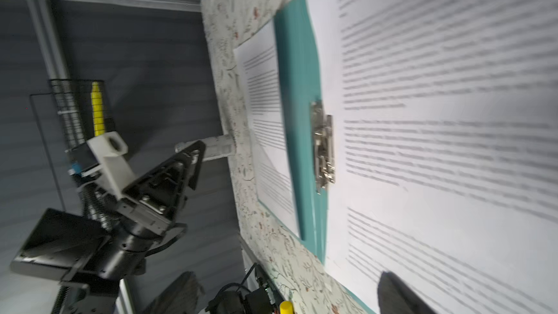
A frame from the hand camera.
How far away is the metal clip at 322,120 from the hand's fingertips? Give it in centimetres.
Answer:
17.0 centimeters
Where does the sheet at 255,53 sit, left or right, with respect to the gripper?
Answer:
Left
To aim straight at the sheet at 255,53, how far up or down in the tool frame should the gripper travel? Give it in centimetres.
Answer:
Up: 7.2 centimeters
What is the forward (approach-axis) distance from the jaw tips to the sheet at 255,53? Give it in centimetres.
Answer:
33.1 centimeters
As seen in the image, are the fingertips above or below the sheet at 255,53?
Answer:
Below
